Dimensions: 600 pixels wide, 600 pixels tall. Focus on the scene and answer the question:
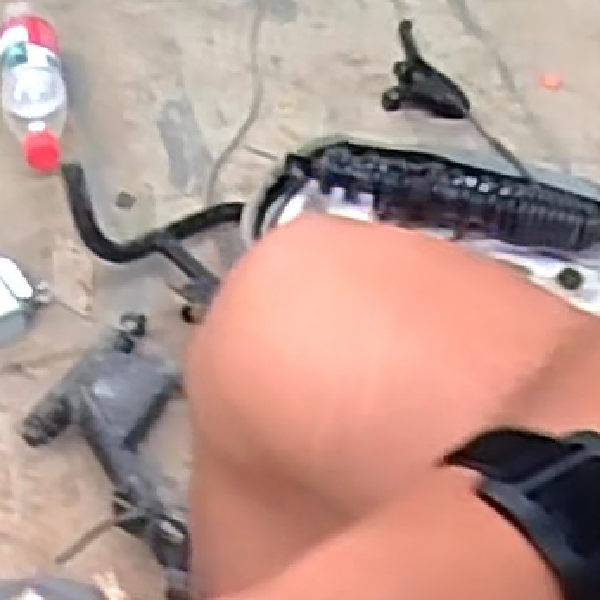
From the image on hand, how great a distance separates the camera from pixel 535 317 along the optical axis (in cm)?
37.5

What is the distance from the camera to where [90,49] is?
1.172 metres

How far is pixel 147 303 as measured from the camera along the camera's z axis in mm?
964

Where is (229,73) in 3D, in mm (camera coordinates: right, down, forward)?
(-70, -224, 1150)

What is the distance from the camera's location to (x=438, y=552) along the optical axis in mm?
265

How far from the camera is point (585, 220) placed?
1.002 metres

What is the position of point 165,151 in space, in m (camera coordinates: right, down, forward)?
(-0.127, -0.140, 1.092)

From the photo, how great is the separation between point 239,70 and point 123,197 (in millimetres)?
194

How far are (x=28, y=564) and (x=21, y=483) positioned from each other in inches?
2.61

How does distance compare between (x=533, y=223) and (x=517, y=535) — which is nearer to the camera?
(x=517, y=535)

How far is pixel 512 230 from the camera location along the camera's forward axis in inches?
39.77

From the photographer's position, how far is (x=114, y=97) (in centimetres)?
112.7

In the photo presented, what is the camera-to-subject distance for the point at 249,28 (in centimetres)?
120.5

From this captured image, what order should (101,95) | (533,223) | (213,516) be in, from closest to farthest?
1. (213,516)
2. (533,223)
3. (101,95)

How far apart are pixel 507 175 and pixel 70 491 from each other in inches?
18.31

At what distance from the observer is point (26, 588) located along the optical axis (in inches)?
29.43

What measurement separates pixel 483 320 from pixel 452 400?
0.028 m

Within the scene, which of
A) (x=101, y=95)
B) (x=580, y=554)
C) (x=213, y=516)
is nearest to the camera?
(x=580, y=554)

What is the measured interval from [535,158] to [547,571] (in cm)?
86.1

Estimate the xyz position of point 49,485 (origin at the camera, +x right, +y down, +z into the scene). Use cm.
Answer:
(-18.8, 13.9, 87.2)

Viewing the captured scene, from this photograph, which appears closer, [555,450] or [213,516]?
[555,450]
